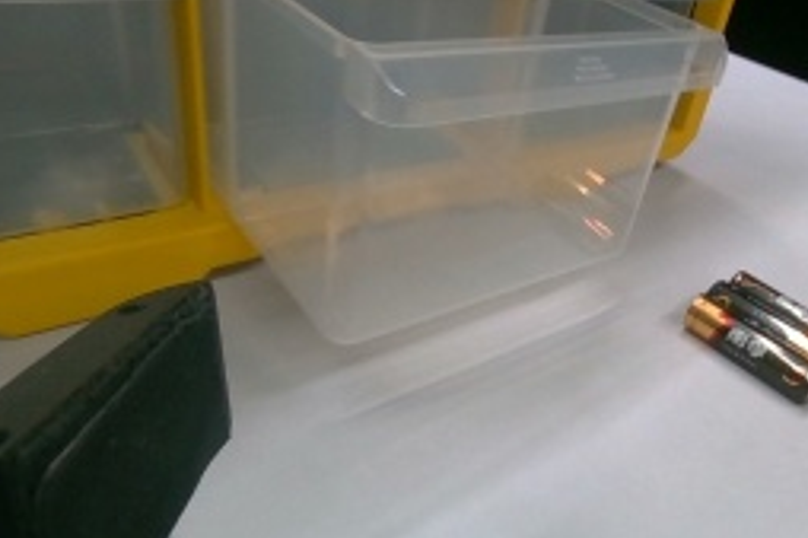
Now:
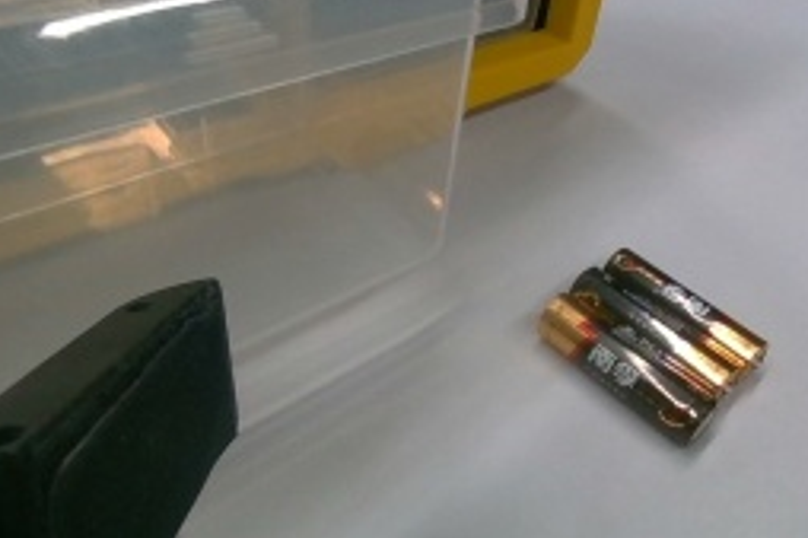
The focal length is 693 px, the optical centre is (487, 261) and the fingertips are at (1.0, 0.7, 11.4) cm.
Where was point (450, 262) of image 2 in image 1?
[610, 273]
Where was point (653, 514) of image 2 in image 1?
[784, 442]
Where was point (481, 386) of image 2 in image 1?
[646, 353]
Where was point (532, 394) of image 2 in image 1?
[683, 362]
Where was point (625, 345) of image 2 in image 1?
[754, 329]
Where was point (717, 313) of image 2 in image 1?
out of view
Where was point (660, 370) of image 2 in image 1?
[782, 347]
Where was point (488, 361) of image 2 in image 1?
[647, 339]
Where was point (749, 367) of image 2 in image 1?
out of view
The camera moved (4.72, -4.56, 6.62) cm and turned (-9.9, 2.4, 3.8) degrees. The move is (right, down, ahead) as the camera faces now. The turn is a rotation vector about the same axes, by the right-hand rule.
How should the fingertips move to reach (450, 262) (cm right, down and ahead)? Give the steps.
Same point in image 1: (610, 273)
Lens distortion: small
Without the rotation = (610, 273) rotated by (9.9, -2.4, -3.8) degrees = (578, 145)
Disparity in x = 578 − 450 = 128 px
Pixels from centre = 578 − 487 = 91 px
Depth = (focal length × move right − pixels from centre × move ahead) ÷ disparity = (693 × 4.72 − 91 × 6.62) ÷ 128 = (3270.96 − 602.42) ÷ 128 = 2668.54 ÷ 128 = 20.8 cm
Right of the camera = (x − centre x) × depth ÷ focal length = (450 − 487) × 20.8 ÷ 693 = -1.1 cm
Down from the camera = (y − centre y) × depth ÷ focal length = (262 − 261) × 20.8 ÷ 693 = 0.0 cm
From the fingertips = (right, down, depth) − fingertips = (-1.1, 0.0, 20.8) − (1.0, 0.7, 11.4) = (-2.1, -0.7, 9.4) cm
If I closed now, would that point be between the fingertips? no
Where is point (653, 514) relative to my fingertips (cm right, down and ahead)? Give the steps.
Same point in image 1: (784, 442)
Lens distortion: small
Without the rotation = (784, 442) rotated by (9.9, -2.4, -3.8) degrees = (750, 299)
Disparity in y = 299 − 514 = -215 px
Pixels from centre = 299 − 261 = 38 px
Depth = (focal length × move down − pixels from centre × move ahead) ÷ disparity = (693 × (-4.56) − 38 × 6.62) ÷ (-215) = (-3160.08 − 251.56) ÷ (-215) = -3411.64 ÷ (-215) = 15.9 cm
Right of the camera = (x − centre x) × depth ÷ focal length = (653 − 487) × 15.9 ÷ 693 = 3.8 cm
Down from the camera = (y − centre y) × depth ÷ focal length = (514 − 261) × 15.9 ÷ 693 = 5.8 cm
From the fingertips = (right, down, depth) − fingertips = (3.8, 5.8, 15.9) − (1.0, 0.7, 11.4) = (2.8, 5.1, 4.5) cm
If I closed now, would that point be between the fingertips? no
